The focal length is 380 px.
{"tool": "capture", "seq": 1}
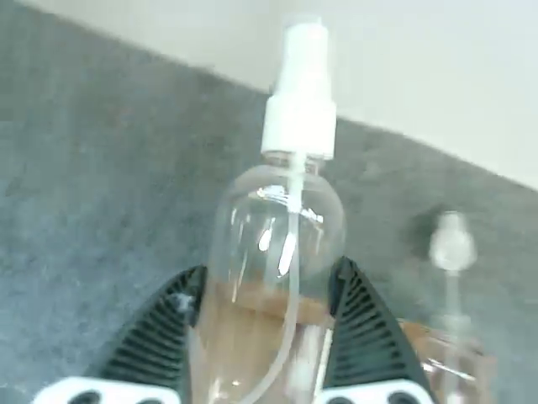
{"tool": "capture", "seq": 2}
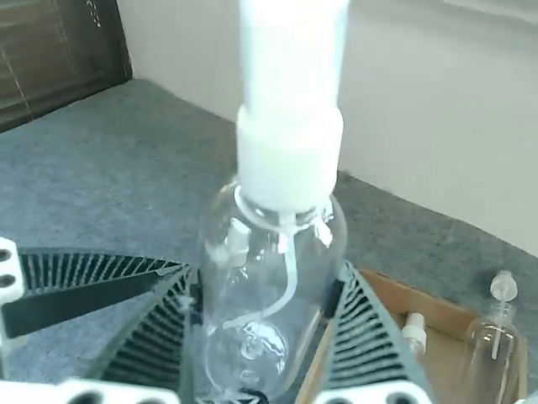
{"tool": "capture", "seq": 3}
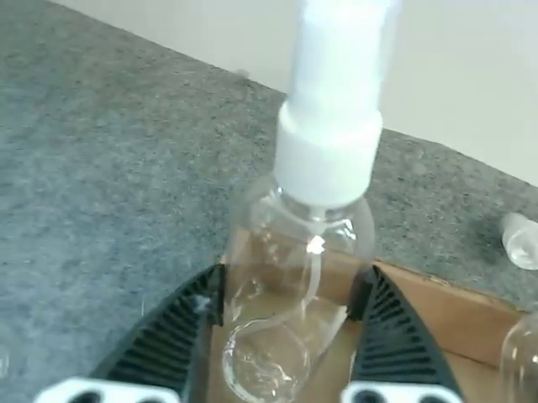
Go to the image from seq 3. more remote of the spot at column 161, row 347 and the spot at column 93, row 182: the spot at column 93, row 182
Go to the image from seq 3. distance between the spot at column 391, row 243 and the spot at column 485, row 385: 3.2 inches
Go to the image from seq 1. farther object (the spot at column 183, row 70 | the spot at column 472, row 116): the spot at column 183, row 70
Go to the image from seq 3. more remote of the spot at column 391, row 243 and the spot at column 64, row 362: the spot at column 391, row 243
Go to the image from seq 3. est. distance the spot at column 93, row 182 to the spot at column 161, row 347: 6.4 inches
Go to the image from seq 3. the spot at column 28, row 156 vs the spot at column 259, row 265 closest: the spot at column 259, row 265
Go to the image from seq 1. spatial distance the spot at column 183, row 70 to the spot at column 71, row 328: 8.7 inches
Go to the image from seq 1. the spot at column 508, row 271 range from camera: 10.1 inches
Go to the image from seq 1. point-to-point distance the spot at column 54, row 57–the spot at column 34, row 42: 1.1 inches
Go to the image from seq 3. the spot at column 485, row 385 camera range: 6.6 inches
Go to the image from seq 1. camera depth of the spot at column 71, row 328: 8.9 inches
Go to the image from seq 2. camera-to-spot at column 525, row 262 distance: 17.0 inches
